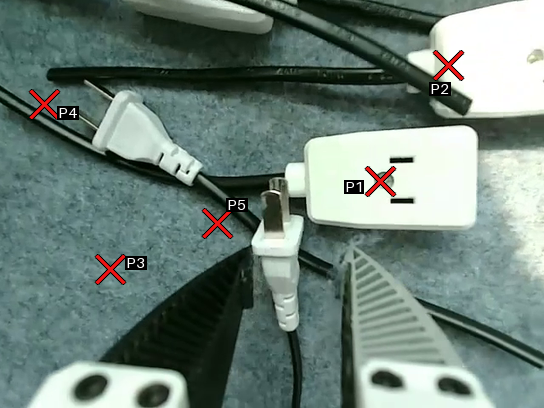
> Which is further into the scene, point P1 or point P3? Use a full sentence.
Given point P1 and point P3, the farther one from the lens is point P3.
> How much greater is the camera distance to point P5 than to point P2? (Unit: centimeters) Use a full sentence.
Point P5 is farther from the camera than point P2 by 4.2 cm.
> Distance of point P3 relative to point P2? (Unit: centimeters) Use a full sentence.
Measured in 3D, the distance from point P2 to point P3 is 14.8 cm.
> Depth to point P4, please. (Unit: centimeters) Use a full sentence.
Relative to the camera, point P4 sits at a depth of 15.7 cm.
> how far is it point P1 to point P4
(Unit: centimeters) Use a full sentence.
Measured point to point, point P1 and point P4 are 13.6 cm apart.
